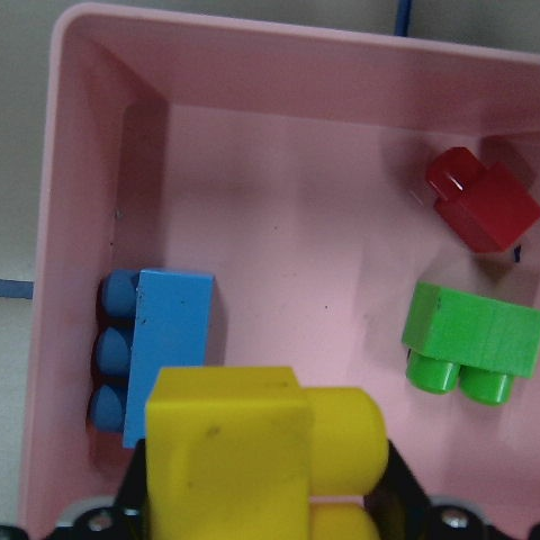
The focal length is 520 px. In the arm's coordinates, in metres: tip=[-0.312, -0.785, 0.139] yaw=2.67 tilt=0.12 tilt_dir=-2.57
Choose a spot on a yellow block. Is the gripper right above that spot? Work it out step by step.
Yellow block: pixel (227, 428)
Going straight down, the gripper lands at: (269, 459)
Offset right in the image ≈ -0.015 m
Offset up in the image ≈ 0.024 m
Image right, in the arm's axes = (cos(yaw), sin(yaw)) = (cos(2.67), sin(2.67)) = (-0.891, 0.454)
Image up, in the arm's axes = (-sin(yaw), cos(yaw)) = (-0.454, -0.891)
Move = offset right · image right + offset up · image up = -0.015 · (-0.891, 0.454) + 0.024 · (-0.454, -0.891) = (0.002, -0.028) m
Target = tip + move = (-0.312, -0.785) + (0.002, -0.028) = (-0.310, -0.813) m
Distance to move = √(0.002² + (-0.028)²) = 0.028 m
Lined up (within 0.02 m)? 0.028 ≥ 0.02, so no
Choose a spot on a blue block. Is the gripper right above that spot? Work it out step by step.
Blue block: pixel (174, 298)
Going straight down, the gripper lands at: (269, 459)
Offset right in the image ≈ -0.033 m
Offset up in the image ≈ 0.044 m
Image right, in the arm's axes = (cos(yaw), sin(yaw)) = (cos(2.67), sin(2.67)) = (-0.891, 0.454)
Image up, in the arm's axes = (-sin(yaw), cos(yaw)) = (-0.454, -0.891)
Move = offset right · image right + offset up · image up = -0.033 · (-0.891, 0.454) + 0.044 · (-0.454, -0.891) = (0.009, -0.054) m
Target = tip + move = (-0.312, -0.785) + (0.009, -0.054) = (-0.303, -0.839) m
Distance to move = √(0.009² + (-0.054)²) = 0.055 m
Lined up (within 0.02 m)? 0.055 ≥ 0.02, so no
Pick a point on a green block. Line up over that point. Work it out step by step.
Green block: pixel (479, 340)
Going straight down, the gripper lands at: (269, 459)
Offset right in the image ≈ 0.128 m
Offset up in the image ≈ 0.018 m
Image right, in the arm's axes = (cos(yaw), sin(yaw)) = (cos(2.67), sin(2.67)) = (-0.891, 0.454)
Image up, in the arm's axes = (-sin(yaw), cos(yaw)) = (-0.454, -0.891)
Move = offset right · image right + offset up · image up = 0.128 · (-0.891, 0.454) + 0.018 · (-0.454, -0.891) = (-0.122, 0.042) m
Target = tip + move = (-0.312, -0.785) + (-0.122, 0.042) = (-0.434, -0.743) m
Distance to move = √((-0.122)² + 0.042²) = 0.129 m
Lined up to begin with (within 0.02 m)? 0.129 ≥ 0.02, so no
